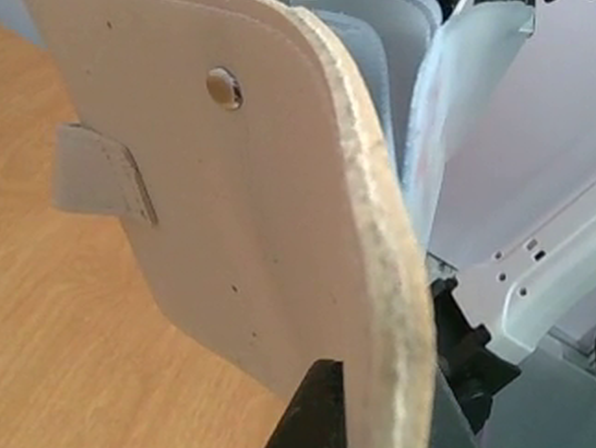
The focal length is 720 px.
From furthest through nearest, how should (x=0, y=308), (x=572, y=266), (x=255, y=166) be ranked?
1. (x=0, y=308)
2. (x=572, y=266)
3. (x=255, y=166)

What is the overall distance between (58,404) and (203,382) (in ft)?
0.353

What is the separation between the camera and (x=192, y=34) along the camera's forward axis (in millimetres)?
116

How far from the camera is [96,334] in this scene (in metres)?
0.544

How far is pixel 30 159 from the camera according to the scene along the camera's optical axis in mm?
652

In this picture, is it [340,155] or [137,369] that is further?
[137,369]

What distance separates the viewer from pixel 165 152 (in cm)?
15.0

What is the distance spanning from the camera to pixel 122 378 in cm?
52.7

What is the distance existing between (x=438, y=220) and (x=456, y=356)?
14.32 inches

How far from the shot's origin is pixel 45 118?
706mm

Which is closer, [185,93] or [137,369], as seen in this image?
[185,93]

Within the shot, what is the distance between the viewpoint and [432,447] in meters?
0.070

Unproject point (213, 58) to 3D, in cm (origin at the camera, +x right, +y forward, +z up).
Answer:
(-1.3, 11.4, 2.6)

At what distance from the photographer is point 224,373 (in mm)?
575

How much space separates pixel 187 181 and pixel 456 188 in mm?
690

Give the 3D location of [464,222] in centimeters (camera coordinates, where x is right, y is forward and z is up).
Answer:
(19.3, 82.8, 0.3)

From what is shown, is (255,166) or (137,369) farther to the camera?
(137,369)

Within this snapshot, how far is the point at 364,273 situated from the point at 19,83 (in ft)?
2.382

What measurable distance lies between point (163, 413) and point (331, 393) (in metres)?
0.460

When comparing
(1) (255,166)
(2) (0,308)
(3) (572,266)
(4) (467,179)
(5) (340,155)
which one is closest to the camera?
(5) (340,155)

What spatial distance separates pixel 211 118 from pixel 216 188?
0.018 meters

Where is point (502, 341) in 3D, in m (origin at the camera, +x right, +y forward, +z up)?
(0.137, 0.481, -0.078)

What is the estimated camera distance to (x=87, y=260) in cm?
59.5
